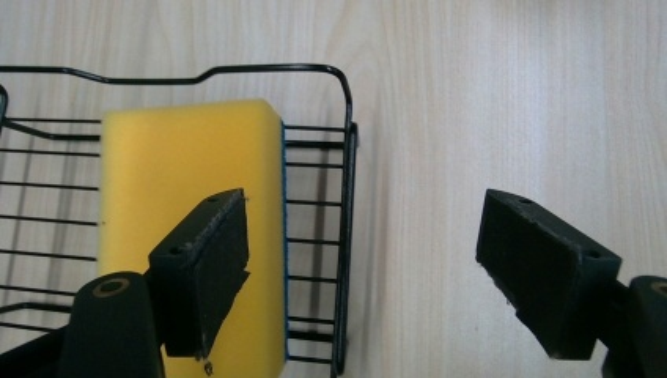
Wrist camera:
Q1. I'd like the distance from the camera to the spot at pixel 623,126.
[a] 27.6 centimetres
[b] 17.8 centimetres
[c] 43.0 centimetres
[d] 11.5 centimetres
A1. [b]

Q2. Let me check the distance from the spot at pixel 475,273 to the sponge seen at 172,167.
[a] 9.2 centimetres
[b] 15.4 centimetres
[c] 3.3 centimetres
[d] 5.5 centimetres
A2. [b]

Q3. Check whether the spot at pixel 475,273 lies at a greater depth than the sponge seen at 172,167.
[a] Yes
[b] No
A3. [a]

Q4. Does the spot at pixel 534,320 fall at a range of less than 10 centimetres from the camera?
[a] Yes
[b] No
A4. [a]

